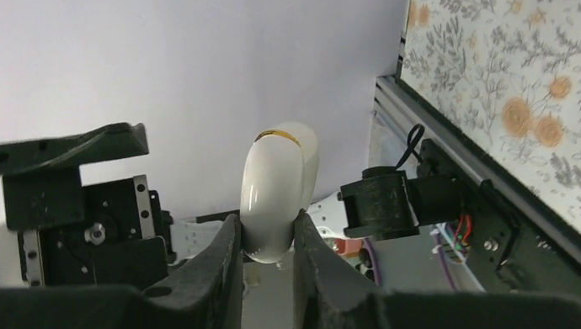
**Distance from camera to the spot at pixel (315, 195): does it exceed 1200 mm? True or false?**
False.

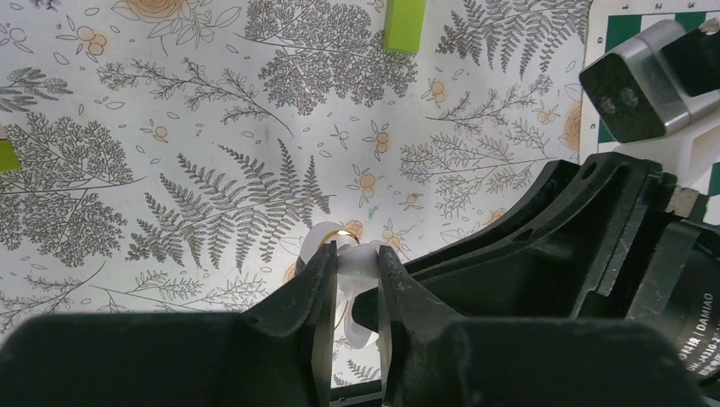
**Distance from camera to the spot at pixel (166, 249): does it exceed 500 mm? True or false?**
False.

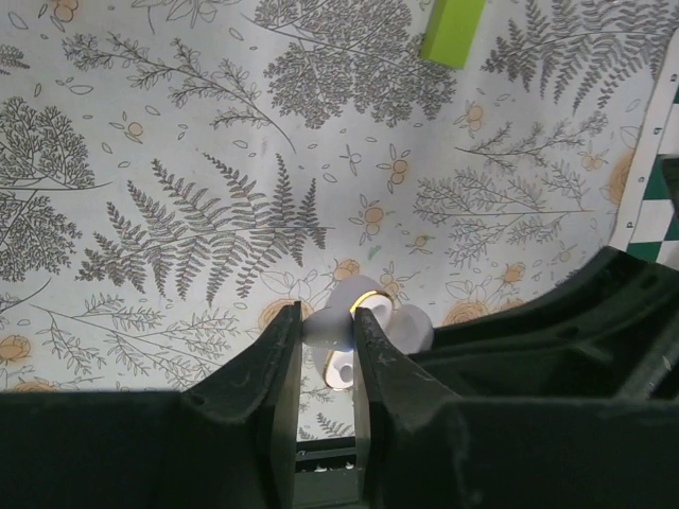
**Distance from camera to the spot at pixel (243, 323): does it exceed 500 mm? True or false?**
False.

